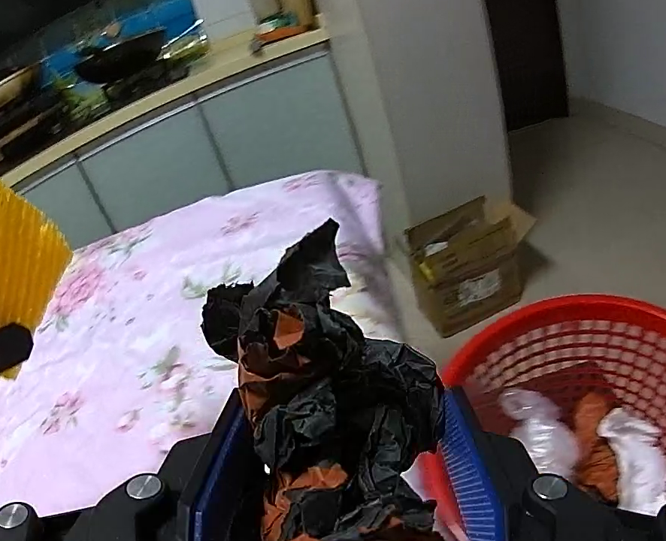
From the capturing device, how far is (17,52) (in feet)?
4.226

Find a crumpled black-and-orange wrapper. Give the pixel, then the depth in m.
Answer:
[337, 418], 0.095 m

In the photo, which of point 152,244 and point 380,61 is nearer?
point 152,244

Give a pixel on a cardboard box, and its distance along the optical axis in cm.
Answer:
[465, 260], 110.1 cm

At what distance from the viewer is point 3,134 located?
1089 mm

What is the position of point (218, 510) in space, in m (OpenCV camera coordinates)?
(-0.021, 0.043, 0.073)

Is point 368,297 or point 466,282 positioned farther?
point 466,282

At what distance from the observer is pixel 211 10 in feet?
4.832

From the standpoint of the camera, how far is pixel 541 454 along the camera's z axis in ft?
0.904

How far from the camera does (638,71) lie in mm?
1631

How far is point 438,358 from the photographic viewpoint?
116.0cm

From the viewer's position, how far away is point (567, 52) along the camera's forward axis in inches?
78.66

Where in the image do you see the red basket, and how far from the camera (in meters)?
(653, 350), 0.265 meters

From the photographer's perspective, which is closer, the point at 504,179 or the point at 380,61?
the point at 380,61

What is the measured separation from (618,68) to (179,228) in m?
2.156

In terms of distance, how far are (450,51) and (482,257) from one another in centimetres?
51.1

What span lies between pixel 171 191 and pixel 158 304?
35.51 inches

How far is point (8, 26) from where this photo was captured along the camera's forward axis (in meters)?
1.160

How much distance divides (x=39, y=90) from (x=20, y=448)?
1.396 metres

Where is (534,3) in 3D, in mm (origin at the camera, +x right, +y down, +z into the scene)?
(962, -1313, 1826)
